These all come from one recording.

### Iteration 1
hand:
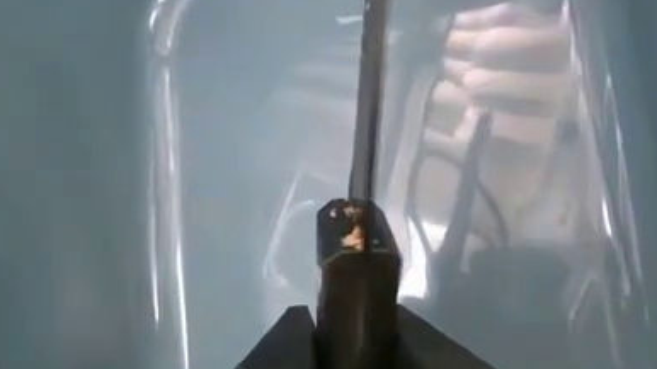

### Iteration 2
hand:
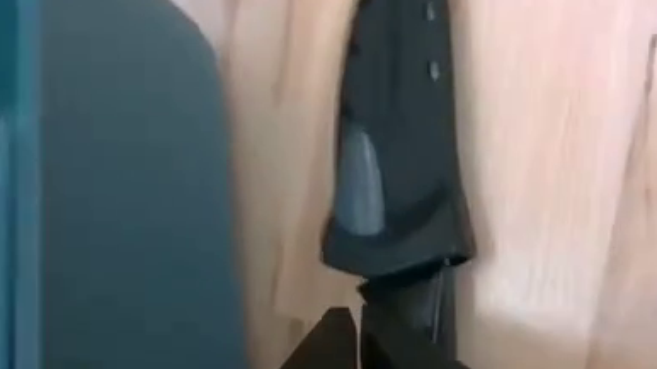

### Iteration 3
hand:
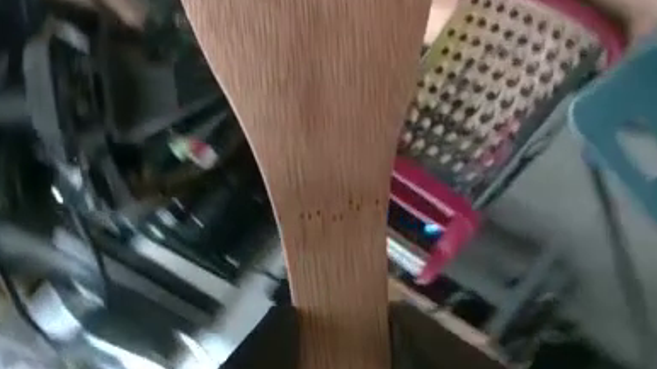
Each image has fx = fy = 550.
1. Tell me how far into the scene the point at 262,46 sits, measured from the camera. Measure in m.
0.102 metres.
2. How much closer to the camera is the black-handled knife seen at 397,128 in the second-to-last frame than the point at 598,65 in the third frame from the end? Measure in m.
0.026 metres.
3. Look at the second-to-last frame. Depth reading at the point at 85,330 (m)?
0.094 metres.
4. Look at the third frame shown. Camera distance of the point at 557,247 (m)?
3.485 metres.
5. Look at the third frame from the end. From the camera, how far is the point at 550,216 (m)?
0.153 metres.
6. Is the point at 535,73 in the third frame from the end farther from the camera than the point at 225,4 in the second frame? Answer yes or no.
No.
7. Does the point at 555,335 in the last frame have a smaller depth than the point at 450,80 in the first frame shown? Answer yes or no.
No.
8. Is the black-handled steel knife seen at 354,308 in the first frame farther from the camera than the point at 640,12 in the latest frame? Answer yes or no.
No.
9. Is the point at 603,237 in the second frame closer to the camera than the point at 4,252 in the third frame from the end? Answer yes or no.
Yes.
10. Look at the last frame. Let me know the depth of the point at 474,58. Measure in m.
0.463 metres.
